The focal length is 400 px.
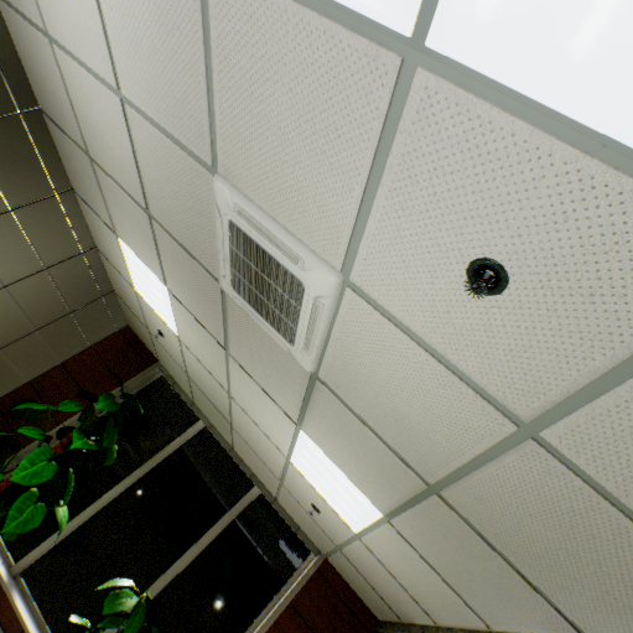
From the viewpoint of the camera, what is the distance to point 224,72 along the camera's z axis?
67.3 inches

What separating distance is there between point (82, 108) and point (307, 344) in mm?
2718

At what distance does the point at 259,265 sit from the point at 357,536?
3.15m

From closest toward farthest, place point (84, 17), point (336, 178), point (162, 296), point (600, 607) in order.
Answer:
point (336, 178)
point (600, 607)
point (84, 17)
point (162, 296)

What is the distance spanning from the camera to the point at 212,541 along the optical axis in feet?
18.6

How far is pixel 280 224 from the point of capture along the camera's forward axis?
2.04 m

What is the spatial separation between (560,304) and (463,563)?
2.18 meters

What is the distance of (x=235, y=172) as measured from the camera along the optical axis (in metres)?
2.07

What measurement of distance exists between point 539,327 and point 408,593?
11.8 ft

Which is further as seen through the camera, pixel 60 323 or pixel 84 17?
pixel 60 323

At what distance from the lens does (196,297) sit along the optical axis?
144 inches

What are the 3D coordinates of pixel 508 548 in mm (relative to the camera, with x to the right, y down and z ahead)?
(1019, 1225, 2157)

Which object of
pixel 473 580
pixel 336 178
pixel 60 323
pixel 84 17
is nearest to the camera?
pixel 336 178

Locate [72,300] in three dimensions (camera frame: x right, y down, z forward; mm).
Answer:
(-3656, -254, 5932)

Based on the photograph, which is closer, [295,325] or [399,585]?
[295,325]

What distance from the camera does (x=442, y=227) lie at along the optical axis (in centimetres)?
135

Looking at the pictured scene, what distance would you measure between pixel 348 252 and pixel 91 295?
5657 mm

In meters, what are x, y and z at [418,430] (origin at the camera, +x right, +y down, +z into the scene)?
(0.55, 0.61, 2.17)

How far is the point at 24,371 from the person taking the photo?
6.16 meters

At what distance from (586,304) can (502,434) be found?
2.54ft

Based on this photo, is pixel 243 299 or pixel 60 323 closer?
pixel 243 299

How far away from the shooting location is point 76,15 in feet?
7.84

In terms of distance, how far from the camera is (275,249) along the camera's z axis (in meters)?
2.10
